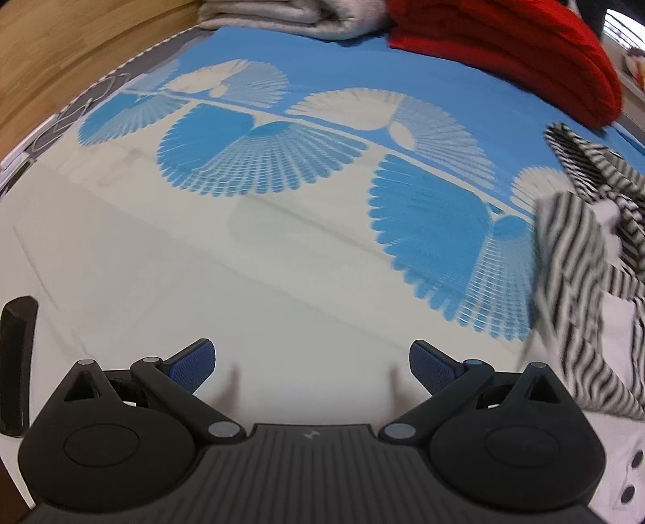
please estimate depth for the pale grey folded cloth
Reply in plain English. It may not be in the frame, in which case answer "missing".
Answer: Its depth is about 543 mm.
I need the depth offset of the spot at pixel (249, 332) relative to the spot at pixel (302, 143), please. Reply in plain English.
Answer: Looks like -112 mm.
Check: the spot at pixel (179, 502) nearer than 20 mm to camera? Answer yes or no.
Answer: no
